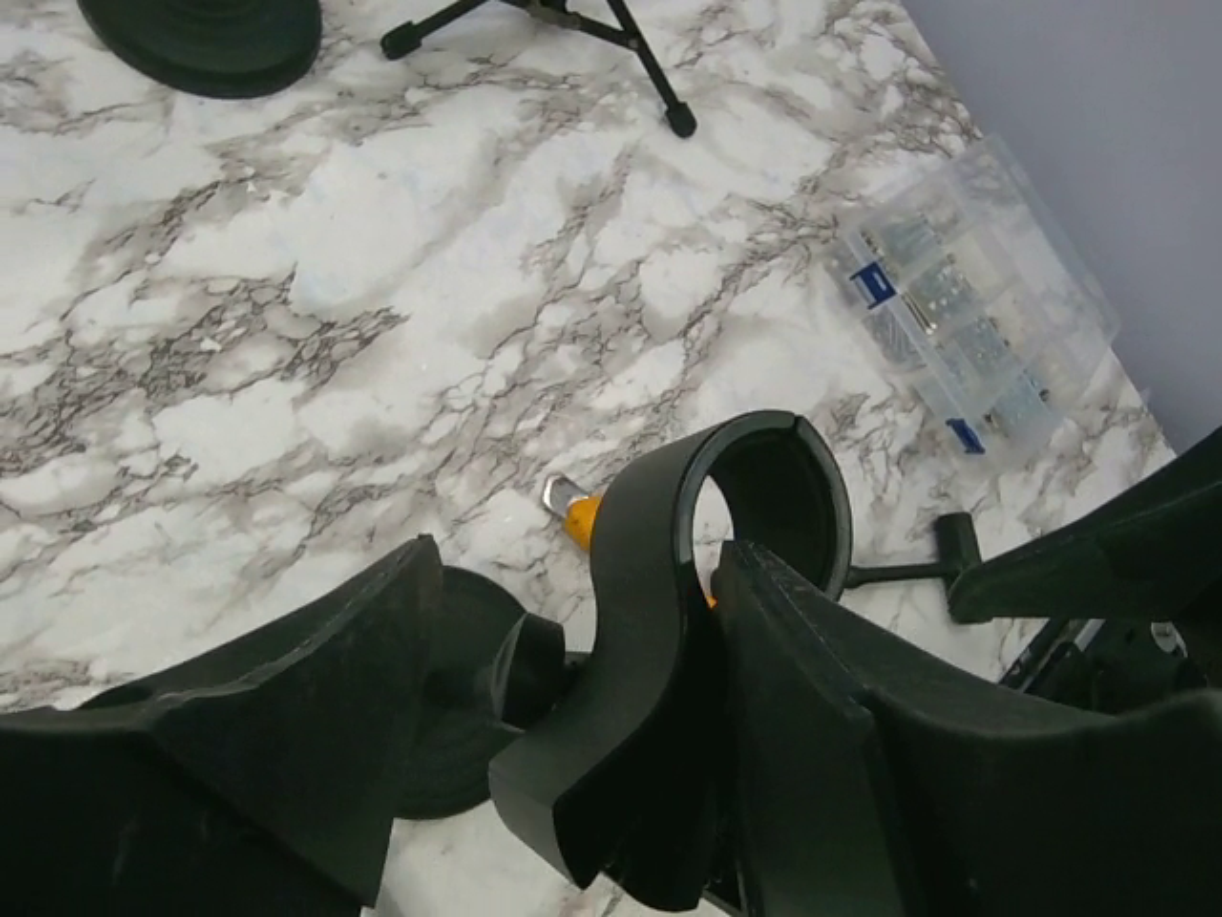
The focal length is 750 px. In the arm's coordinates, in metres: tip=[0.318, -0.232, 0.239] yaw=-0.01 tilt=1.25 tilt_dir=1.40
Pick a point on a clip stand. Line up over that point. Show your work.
Clip stand: at (401, 39)
Going straight down, the gripper lands at: (578, 565)
Error right in the picture ≈ -0.033 m
Error up in the picture ≈ 0.327 m
Picture right, in the arm's axes = (cos(yaw), sin(yaw)) = (cos(-0.01), sin(-0.01)) = (1.000, -0.010)
Picture up, in the arm's axes = (-sin(yaw), cos(yaw)) = (0.010, 1.000)
Move = error right × picture right + error up × picture up = -0.033 × (1.000, -0.010) + 0.327 × (0.010, 1.000) = (-0.030, 0.327) m
Target = tip + move = (0.318, -0.232) + (-0.030, 0.327) = (0.288, 0.095) m
Distance to move = √((-0.030)² + 0.327²) = 0.328 m
Lined up already (within 0.02 m)? 0.328 ≥ 0.02, so no
